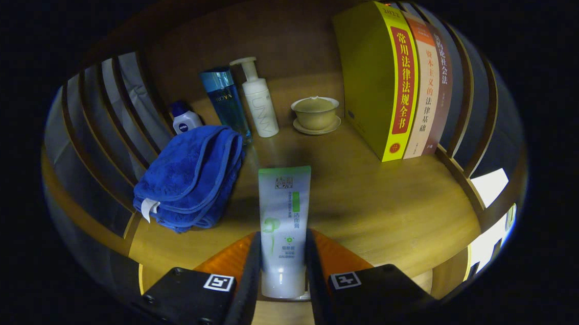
Comparing the folded blue towel @ (189, 177) and the small blue-capped bottle @ (184, 119), the smaller distance from the camera belongs to the folded blue towel.
Straight-line distance, the folded blue towel @ (189, 177) to the saucer @ (320, 132): 0.22 m.
Of the spot at pixel (187, 221) and the saucer @ (320, 132), the one in front from the camera's view is the spot at pixel (187, 221).
